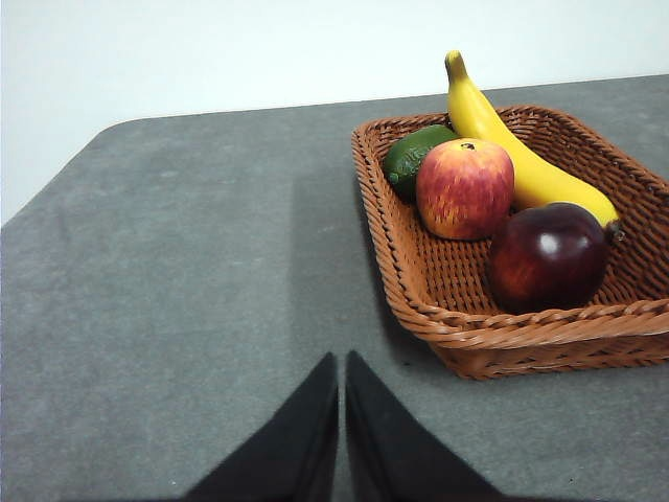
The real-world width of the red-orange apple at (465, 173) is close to 66 mm.
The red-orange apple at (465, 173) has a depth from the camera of 319 mm.
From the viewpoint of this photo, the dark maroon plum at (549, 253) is 256 mm away.
